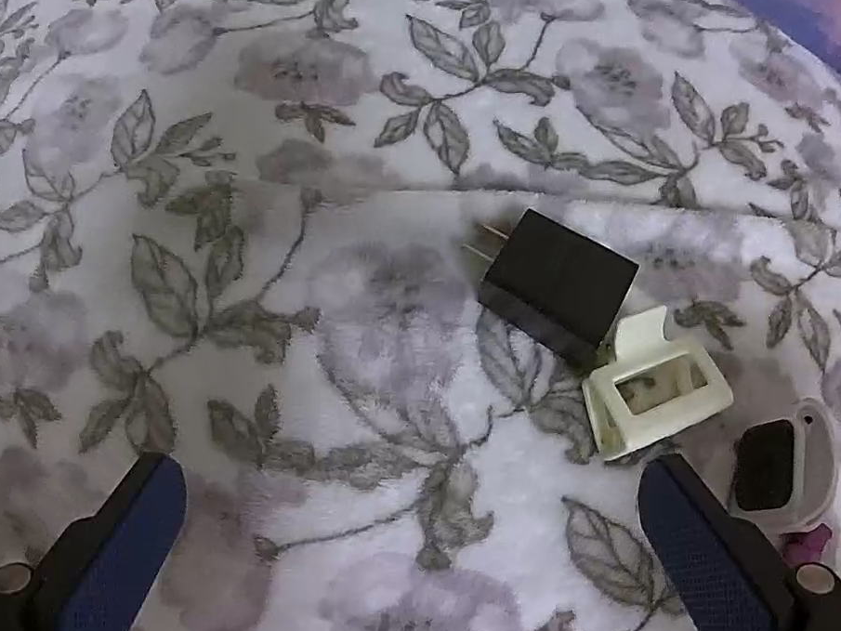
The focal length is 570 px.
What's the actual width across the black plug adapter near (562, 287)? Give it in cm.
~5.1 cm

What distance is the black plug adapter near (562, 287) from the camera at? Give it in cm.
~20.8 cm

